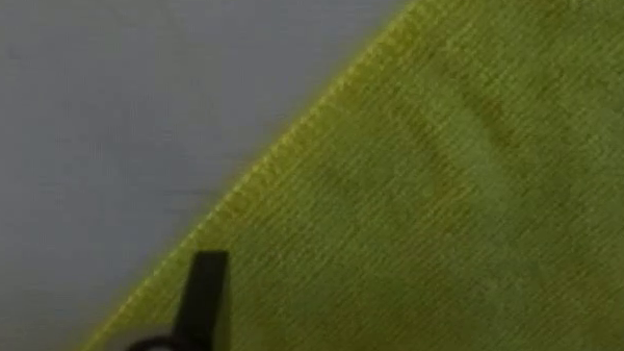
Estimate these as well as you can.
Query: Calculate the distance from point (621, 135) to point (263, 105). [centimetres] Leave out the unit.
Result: 8.0
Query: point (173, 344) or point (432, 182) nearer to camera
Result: point (173, 344)
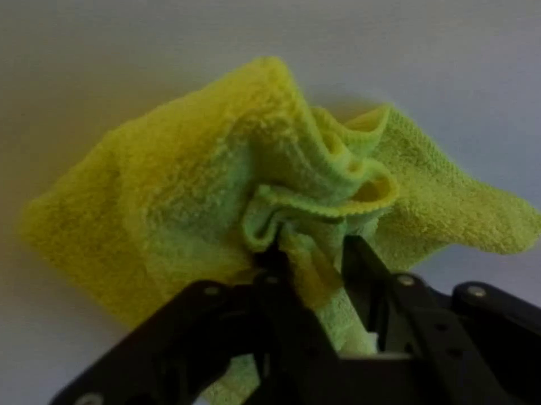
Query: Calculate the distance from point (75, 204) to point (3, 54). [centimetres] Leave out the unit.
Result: 5.9
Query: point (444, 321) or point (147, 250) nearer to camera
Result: point (444, 321)
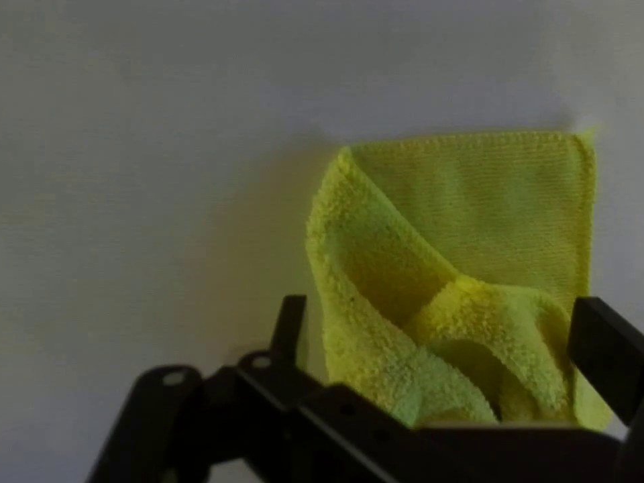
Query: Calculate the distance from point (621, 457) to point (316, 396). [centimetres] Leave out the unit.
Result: 5.3
